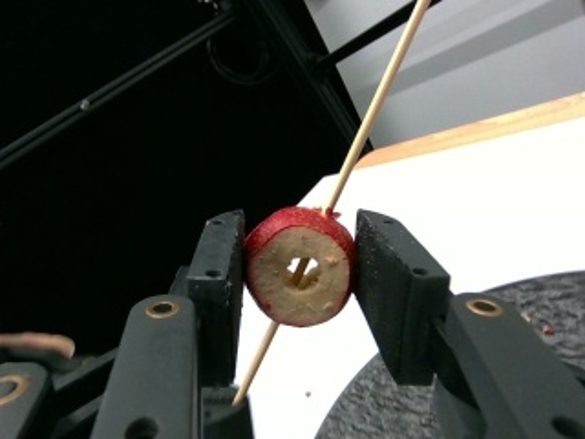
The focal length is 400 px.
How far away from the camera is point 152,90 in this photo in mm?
1289

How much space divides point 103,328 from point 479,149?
114.8cm

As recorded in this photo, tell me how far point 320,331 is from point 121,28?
1.289 meters

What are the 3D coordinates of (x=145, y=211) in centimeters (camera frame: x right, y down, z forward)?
(-47.9, -2.6, 126.3)

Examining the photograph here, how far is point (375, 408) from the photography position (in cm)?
19.4

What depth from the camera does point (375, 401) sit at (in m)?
0.197

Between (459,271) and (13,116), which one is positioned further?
(13,116)

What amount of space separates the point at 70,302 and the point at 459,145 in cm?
111.0

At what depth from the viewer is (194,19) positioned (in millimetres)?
1375

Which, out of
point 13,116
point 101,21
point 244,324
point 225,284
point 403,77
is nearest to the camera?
point 225,284

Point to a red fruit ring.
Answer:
(300, 267)

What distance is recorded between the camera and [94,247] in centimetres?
116.4

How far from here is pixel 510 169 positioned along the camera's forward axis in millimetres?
332

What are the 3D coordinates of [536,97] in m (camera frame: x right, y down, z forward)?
(0.844, -0.422, 1.425)

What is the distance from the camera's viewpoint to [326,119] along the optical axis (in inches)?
62.52

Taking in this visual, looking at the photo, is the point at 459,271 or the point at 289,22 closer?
the point at 459,271

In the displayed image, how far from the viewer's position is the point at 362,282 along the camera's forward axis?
0.094 meters

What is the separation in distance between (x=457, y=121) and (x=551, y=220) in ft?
4.968
